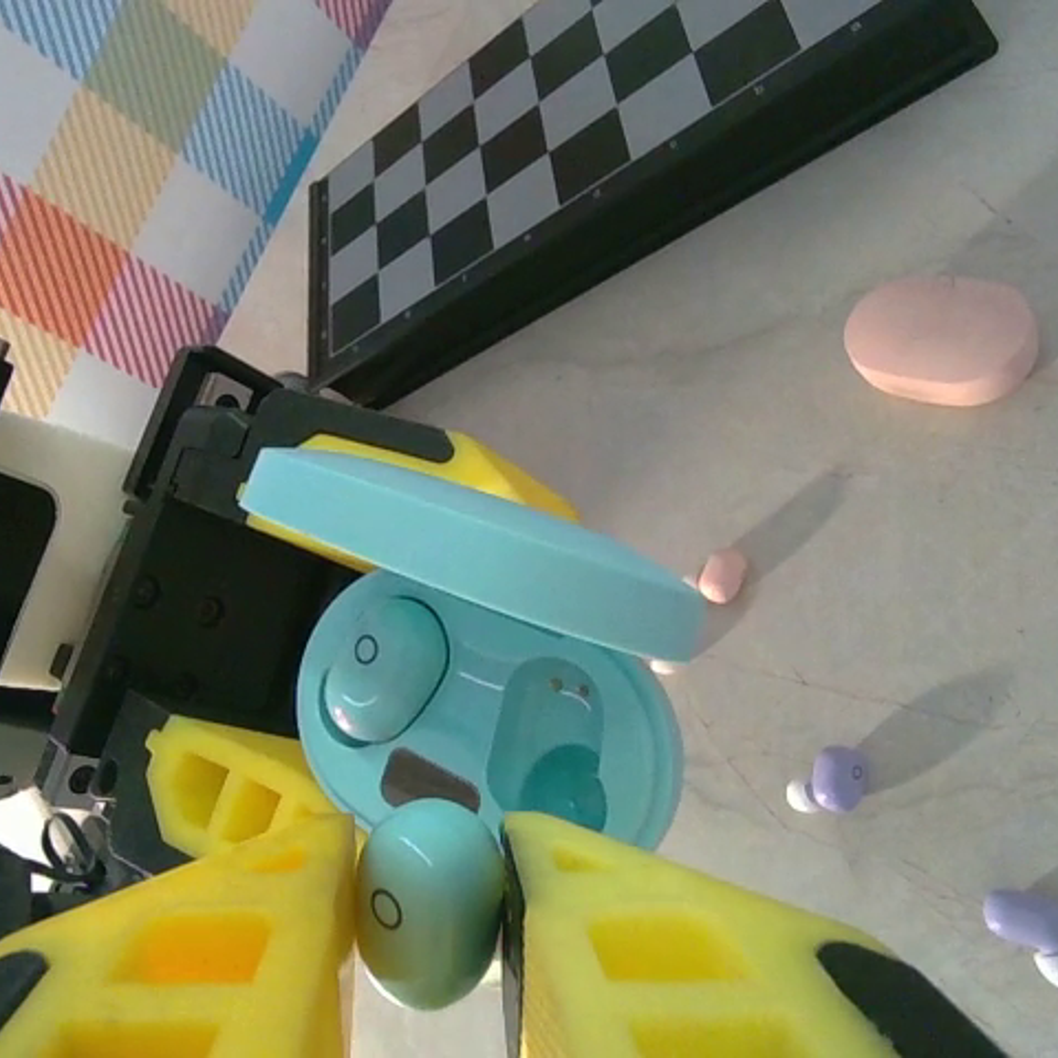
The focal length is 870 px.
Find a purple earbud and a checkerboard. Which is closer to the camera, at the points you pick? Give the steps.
Purple earbud: pixel (838, 783), depth ≈ 28.1 cm
Checkerboard: pixel (589, 87), depth ≈ 43.6 cm
Comparison: 28.1 < 43.6
Answer: purple earbud
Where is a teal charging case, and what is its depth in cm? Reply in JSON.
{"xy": [477, 677], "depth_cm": 12.0}
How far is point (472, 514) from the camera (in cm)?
8.6
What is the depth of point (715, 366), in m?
0.382
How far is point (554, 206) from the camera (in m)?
0.424
